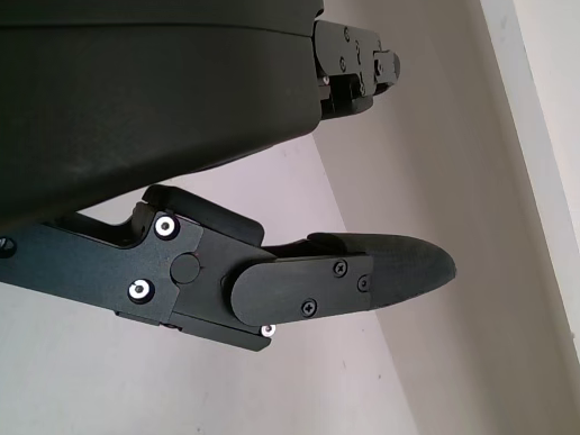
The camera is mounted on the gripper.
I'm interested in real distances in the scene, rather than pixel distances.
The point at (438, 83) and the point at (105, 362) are 10.6 in apart.
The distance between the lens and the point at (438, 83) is 12.1 in.
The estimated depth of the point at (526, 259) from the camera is 12.4 in.
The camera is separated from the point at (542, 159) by 11.0 in.
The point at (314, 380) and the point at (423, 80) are 8.5 in apart.
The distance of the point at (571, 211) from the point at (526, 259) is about 1.7 in.
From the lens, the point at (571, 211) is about 11.4 in away.
